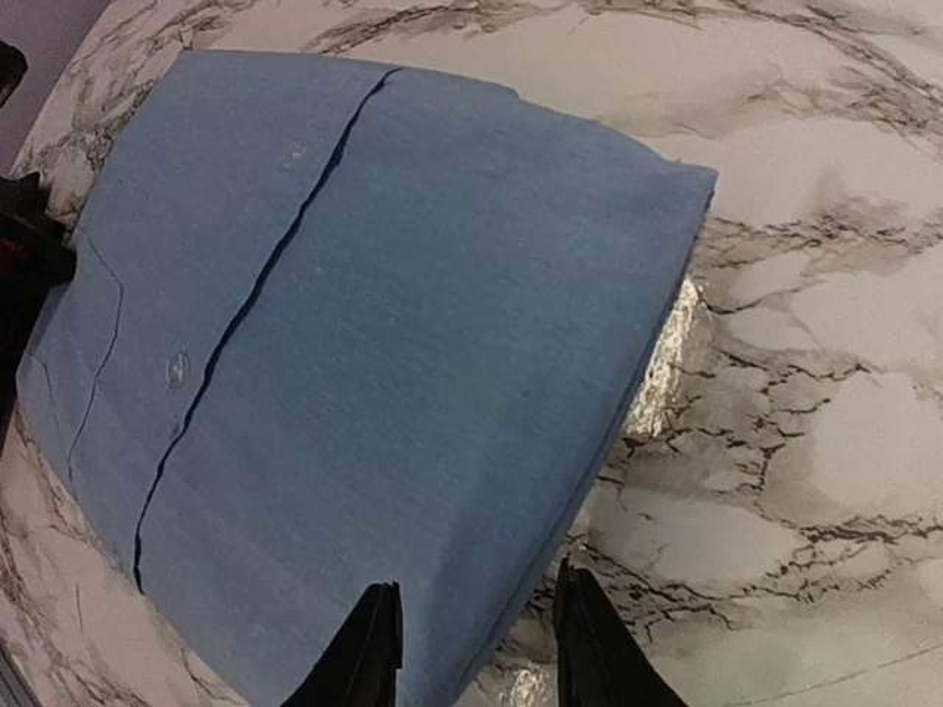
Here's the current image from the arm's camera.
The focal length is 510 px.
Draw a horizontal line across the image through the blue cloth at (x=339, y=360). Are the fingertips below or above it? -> In the image, the fingertips are below the blue cloth at (x=339, y=360).
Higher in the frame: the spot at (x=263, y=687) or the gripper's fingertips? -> In the frame, the gripper's fingertips appear higher than the spot at (x=263, y=687).
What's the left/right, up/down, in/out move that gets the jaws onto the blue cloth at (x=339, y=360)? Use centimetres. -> Looks like 3.6 cm to the left, 2.0 cm up and 7.0 cm forward.
